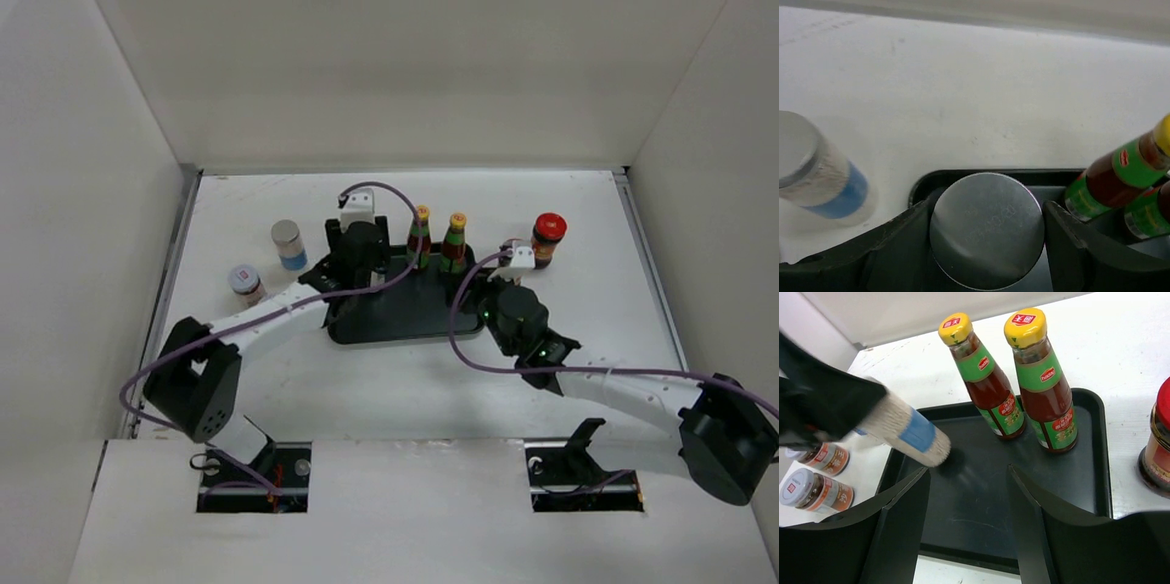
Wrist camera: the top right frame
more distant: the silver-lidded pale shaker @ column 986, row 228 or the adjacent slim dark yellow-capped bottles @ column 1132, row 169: the adjacent slim dark yellow-capped bottles
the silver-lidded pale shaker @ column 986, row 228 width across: 2.3 inches
